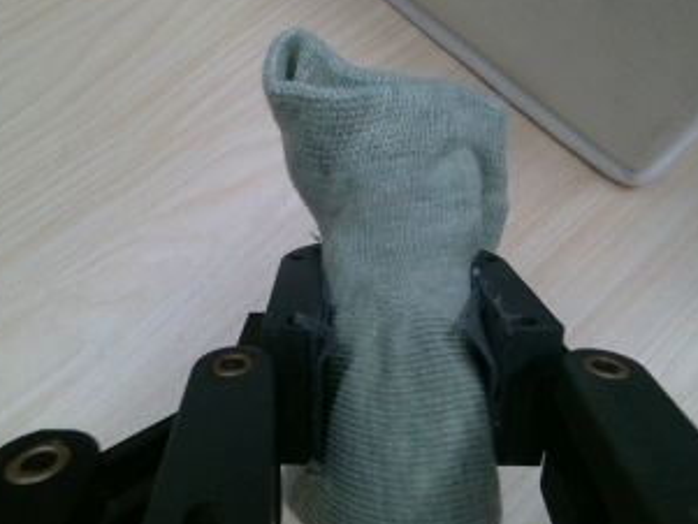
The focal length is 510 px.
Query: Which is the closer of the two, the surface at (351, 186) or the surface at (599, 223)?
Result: surface at (351, 186)
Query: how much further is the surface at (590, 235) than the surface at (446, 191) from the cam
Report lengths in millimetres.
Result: 119
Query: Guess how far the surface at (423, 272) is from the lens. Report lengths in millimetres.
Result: 94
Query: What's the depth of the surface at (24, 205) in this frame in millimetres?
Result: 223
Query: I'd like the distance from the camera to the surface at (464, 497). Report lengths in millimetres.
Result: 78
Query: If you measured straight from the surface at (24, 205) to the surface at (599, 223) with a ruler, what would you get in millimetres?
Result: 254
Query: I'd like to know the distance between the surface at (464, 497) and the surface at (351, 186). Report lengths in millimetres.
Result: 57
